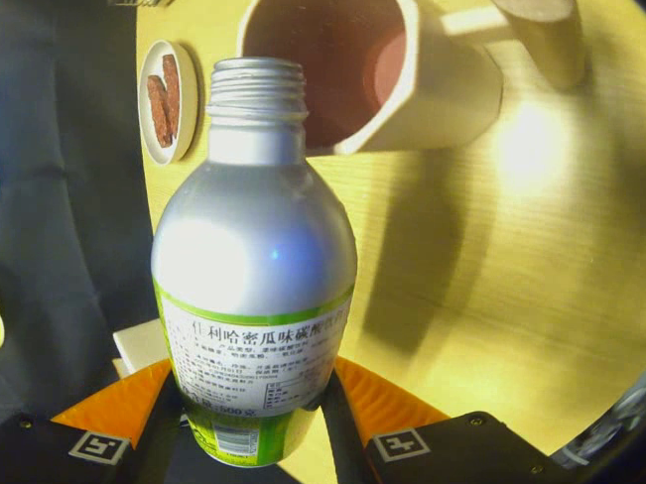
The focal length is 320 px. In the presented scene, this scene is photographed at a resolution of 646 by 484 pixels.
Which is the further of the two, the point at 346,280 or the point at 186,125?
the point at 186,125

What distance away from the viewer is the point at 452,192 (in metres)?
0.202

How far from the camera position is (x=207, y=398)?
9.4cm

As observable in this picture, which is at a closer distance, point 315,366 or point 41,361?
point 315,366

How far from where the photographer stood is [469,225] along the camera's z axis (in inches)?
7.87

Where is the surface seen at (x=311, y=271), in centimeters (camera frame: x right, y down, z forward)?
(-0.3, 0.8, 8.1)

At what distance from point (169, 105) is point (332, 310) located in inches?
16.96

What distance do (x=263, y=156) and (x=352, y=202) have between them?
18.2 centimetres

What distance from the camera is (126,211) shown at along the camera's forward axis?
24.54 inches

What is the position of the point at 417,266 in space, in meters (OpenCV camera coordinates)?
(0.070, 0.020, 0.233)

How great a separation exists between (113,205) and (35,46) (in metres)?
0.500

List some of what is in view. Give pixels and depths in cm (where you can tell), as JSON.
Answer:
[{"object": "silver bottle", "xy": [253, 260], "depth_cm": 7.5}, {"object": "white cup", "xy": [402, 70]}, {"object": "small round white dish", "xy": [169, 101], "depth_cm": 37.7}, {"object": "thick round wooden handle", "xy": [530, 12]}, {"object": "yellow wooden table", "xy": [552, 260]}]

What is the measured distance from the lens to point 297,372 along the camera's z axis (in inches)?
3.68

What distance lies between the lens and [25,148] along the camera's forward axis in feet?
1.418

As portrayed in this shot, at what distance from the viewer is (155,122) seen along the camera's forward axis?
0.428 m

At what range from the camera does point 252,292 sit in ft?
0.248

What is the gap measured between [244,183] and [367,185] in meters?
0.177

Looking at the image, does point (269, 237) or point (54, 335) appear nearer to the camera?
point (269, 237)
